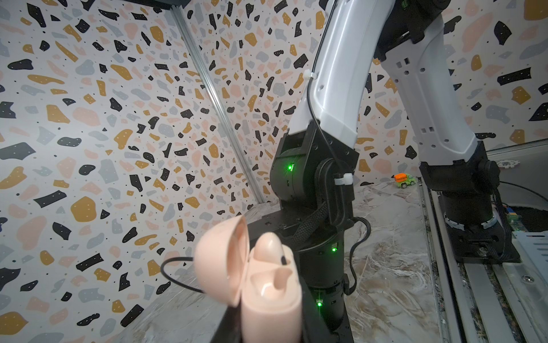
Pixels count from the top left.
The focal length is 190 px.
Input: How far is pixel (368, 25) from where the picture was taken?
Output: roughly 19.7 centimeters
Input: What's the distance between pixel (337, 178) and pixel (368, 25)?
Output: roughly 15.7 centimeters
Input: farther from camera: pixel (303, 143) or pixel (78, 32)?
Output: pixel (78, 32)
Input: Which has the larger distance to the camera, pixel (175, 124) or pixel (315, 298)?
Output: pixel (175, 124)
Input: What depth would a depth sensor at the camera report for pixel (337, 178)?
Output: roughly 16.4 centimeters
